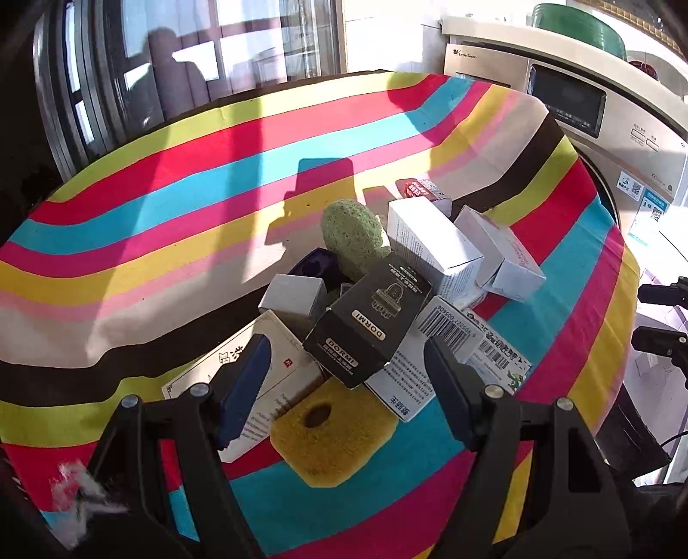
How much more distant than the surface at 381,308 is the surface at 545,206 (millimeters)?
187 millimetres
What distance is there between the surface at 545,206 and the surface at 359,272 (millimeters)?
341 millimetres
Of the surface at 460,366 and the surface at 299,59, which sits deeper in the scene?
the surface at 299,59
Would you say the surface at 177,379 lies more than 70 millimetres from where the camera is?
yes
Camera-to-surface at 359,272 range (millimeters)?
216 millimetres
